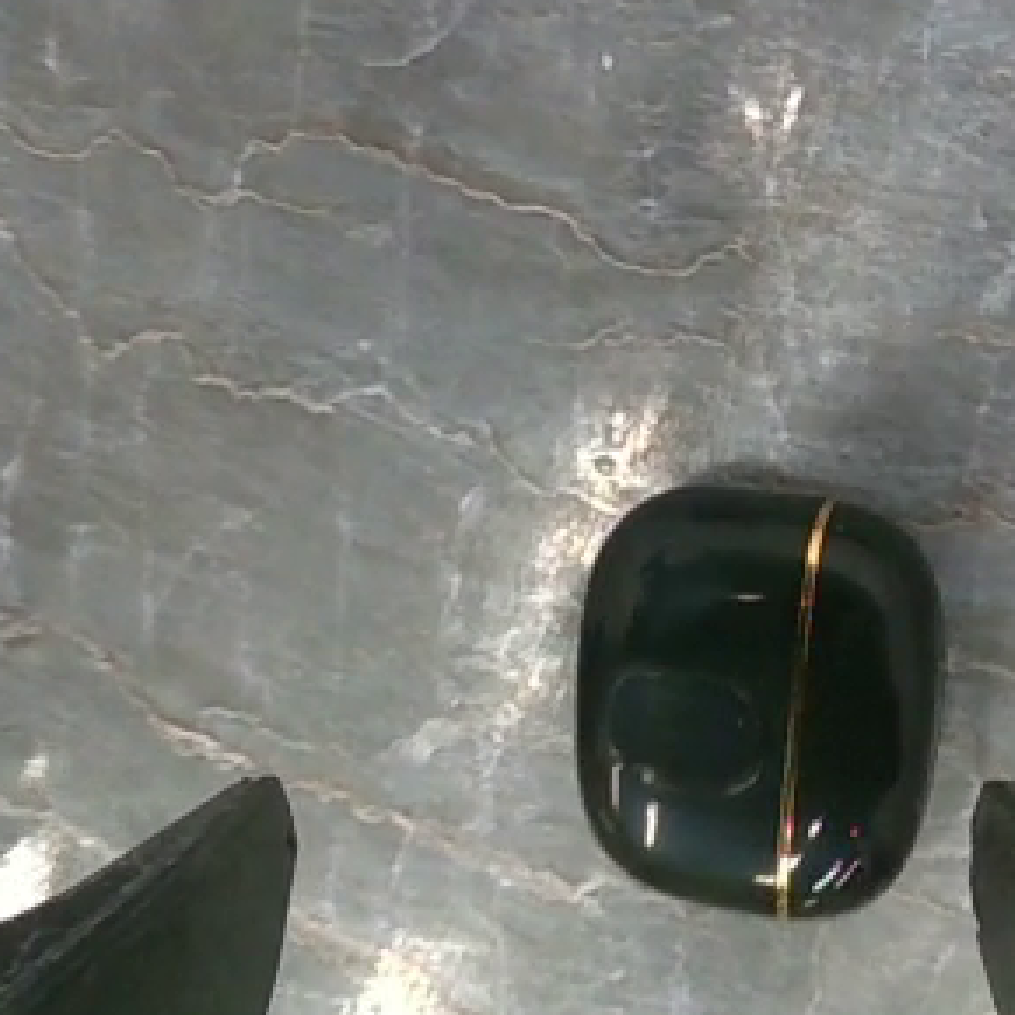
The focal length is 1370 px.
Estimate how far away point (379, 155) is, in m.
0.18
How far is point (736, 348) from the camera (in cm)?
17.2
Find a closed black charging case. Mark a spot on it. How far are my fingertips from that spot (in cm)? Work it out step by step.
Where the fingertips would meet: pixel (630, 814), depth: about 14.9 cm
Closed black charging case: pixel (761, 698), depth: about 15.8 cm
Ahead = object depth - fingertip depth = 15.8 - 14.9 = 0.9 cm
Right of the fingertips: about 1.5 cm
Down from the fingertips: about -1.2 cm
Distance = sqrt(ahead^2 + right^2 + down^2) = sqrt(0.9^2 + 1.5^2 + (-1.2)^2) = 2.1 cm
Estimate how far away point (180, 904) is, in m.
0.11
